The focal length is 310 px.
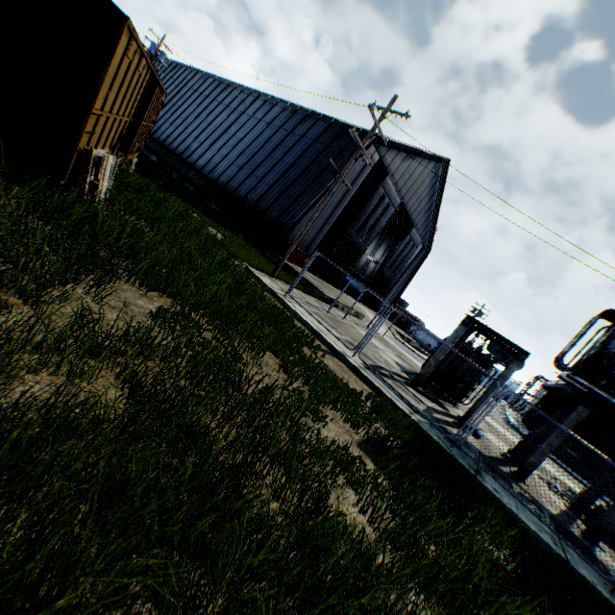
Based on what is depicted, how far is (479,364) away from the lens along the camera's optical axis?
14938mm

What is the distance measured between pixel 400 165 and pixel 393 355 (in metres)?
17.5

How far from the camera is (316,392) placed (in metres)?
5.86

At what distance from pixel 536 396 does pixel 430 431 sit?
256 feet

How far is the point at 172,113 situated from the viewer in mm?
34344

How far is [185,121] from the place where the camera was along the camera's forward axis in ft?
108

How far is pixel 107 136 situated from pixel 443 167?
31621 millimetres

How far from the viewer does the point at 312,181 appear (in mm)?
22406

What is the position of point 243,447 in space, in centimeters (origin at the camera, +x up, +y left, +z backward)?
(-140, 64, -308)

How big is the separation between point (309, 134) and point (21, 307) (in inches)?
1015

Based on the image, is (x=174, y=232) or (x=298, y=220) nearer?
(x=174, y=232)

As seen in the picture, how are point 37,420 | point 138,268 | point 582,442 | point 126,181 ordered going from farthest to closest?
point 126,181
point 582,442
point 138,268
point 37,420

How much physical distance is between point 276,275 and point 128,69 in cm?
1023

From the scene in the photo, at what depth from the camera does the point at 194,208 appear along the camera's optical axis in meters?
18.5

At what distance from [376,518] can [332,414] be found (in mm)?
2255

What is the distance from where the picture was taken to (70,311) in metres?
3.62

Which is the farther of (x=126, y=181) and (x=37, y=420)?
(x=126, y=181)

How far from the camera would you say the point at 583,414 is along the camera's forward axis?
9812 mm

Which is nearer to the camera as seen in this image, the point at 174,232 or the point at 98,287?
the point at 98,287

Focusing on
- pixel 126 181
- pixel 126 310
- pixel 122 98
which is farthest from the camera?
pixel 126 181

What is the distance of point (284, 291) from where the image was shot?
13.2 meters

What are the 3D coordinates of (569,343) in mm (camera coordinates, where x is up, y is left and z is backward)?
(-1330, -9667, -11352)

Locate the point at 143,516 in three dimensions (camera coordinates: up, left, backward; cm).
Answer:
(-132, 104, -194)
